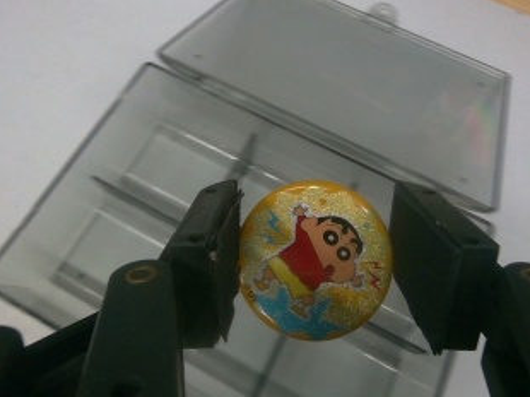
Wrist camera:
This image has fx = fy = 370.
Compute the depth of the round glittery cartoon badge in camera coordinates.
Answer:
85 mm
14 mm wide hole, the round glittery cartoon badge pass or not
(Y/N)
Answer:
N
